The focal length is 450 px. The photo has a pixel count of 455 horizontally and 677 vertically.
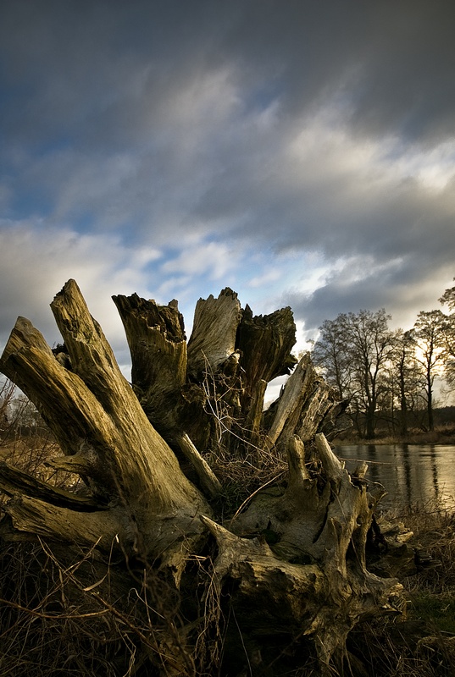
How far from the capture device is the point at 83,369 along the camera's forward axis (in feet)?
12.9

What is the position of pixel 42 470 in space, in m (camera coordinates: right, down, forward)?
(-2.43, 1.74, 5.96)

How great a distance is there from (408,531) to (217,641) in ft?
7.05

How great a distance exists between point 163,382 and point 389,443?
105ft

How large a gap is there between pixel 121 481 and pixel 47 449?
103 inches

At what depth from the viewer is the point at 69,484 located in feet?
20.2

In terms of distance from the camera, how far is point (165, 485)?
394cm

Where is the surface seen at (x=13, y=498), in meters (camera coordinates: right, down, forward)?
(-1.55, 1.17, 3.28)

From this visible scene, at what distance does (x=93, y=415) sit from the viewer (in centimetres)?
375

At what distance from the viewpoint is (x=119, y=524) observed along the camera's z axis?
378cm

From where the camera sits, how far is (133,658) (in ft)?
10.2

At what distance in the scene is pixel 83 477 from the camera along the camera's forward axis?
4.21m

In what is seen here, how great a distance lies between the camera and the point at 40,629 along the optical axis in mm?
3473

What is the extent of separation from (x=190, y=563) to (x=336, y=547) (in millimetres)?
1149

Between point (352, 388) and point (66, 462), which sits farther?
point (352, 388)

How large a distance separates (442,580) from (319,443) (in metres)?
4.07

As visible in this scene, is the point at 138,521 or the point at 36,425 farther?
the point at 36,425

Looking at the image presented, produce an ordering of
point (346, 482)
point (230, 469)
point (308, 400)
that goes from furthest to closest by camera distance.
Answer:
point (308, 400)
point (230, 469)
point (346, 482)

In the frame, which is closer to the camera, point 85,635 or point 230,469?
point 85,635

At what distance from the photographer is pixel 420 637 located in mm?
4141

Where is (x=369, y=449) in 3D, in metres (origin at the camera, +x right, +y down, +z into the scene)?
(9.17, 7.17, 29.11)

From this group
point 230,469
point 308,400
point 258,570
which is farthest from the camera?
point 308,400

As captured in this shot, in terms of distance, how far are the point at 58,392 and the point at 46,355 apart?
32cm
